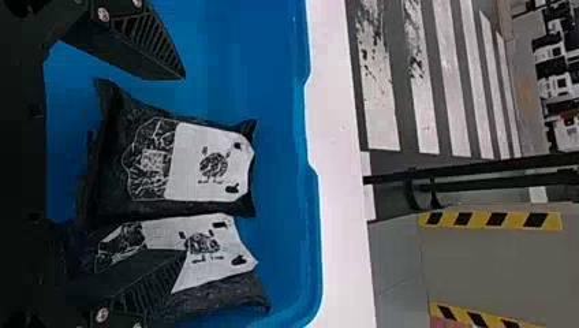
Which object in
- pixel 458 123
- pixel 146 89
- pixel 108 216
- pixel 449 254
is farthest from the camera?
pixel 458 123

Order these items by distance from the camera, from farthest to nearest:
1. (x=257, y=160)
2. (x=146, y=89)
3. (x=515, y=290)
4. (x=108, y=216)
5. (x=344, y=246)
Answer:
(x=515, y=290)
(x=344, y=246)
(x=257, y=160)
(x=146, y=89)
(x=108, y=216)

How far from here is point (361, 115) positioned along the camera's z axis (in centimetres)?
181.8

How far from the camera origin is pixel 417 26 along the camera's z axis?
2.645 metres

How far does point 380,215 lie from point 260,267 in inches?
66.17

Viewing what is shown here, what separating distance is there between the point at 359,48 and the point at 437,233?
1.381 meters

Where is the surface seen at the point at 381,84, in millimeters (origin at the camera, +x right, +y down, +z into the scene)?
(608, -544, 2044)

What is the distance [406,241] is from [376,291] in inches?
18.84

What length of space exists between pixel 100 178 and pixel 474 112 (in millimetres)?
4110

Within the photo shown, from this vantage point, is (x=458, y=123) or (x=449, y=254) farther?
(x=458, y=123)

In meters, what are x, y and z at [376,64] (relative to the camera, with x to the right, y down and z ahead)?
(0.567, -0.672, 2.029)

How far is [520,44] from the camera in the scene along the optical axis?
579.1cm

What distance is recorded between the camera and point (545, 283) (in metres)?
1.656

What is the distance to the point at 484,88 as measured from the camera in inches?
156.87

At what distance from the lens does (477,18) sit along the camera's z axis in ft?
13.925

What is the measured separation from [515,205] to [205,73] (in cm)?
233.2

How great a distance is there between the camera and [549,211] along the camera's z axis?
169.0 cm

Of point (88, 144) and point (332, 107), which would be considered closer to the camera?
point (88, 144)

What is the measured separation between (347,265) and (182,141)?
271mm

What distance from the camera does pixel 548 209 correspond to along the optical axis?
5.653 feet

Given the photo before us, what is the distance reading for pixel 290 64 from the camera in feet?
0.847

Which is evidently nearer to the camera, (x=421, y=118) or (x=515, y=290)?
(x=515, y=290)

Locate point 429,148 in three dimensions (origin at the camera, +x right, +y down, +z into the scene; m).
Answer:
(1.133, -0.122, 2.465)
